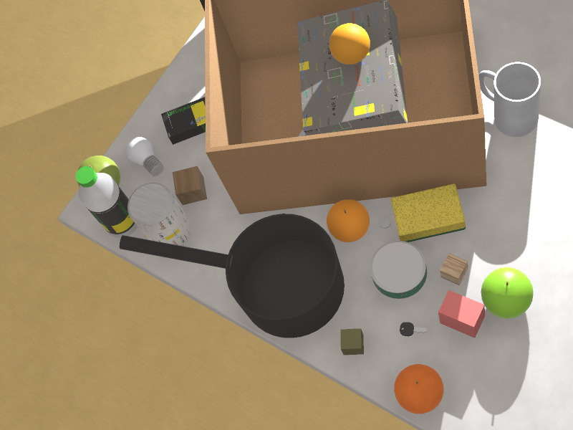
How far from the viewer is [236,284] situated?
161.1 cm

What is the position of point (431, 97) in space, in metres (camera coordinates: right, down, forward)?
(0.240, -0.195, 1.732)

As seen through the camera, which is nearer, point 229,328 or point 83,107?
point 229,328

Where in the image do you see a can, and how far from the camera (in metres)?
[158,214], 1.614 metres

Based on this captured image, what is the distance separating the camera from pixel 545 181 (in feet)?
5.366

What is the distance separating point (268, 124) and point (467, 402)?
1.886 feet

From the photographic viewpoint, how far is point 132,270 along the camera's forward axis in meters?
2.411

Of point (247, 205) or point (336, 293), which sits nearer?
point (336, 293)

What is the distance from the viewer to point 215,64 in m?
1.624

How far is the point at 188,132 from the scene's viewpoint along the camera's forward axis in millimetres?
1774

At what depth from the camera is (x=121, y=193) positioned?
166.1cm

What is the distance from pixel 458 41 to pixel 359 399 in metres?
0.812

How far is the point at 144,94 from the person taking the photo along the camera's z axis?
2607mm

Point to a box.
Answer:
(356, 84)

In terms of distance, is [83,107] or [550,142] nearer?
[550,142]

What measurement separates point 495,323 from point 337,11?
56.5cm

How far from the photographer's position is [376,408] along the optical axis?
2.173 m

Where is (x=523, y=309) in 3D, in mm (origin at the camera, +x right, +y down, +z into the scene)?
(343, 138, 1514)

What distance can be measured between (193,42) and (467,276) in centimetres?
65.9
